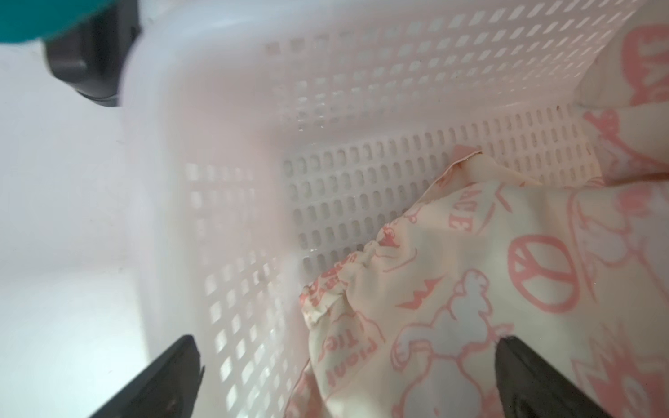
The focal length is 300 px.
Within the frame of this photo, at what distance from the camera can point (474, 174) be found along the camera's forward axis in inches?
8.11

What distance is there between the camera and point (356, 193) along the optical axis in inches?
8.44

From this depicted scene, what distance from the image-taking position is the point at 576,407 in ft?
0.213

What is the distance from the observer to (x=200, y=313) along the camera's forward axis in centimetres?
11.2

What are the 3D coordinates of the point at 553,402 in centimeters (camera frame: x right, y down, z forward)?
(4.9, 4.0, 6.9)

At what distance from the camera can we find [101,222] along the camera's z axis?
0.640ft

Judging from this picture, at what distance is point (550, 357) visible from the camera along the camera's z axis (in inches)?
5.38

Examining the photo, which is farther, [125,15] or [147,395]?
[125,15]

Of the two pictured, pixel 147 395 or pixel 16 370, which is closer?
pixel 147 395

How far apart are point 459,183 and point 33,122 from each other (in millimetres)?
275

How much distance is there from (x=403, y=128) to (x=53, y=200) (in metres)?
0.231

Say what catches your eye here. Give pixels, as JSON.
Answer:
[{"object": "white slotted basket", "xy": [237, 59]}]

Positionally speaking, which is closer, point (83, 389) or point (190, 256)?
point (190, 256)

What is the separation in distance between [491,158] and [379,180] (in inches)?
3.19

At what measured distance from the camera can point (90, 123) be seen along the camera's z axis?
0.191m

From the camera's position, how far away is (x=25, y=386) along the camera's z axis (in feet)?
0.634

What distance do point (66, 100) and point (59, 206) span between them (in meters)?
0.062

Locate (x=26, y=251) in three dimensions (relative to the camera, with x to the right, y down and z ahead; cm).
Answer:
(-18.6, 2.3, 19.0)
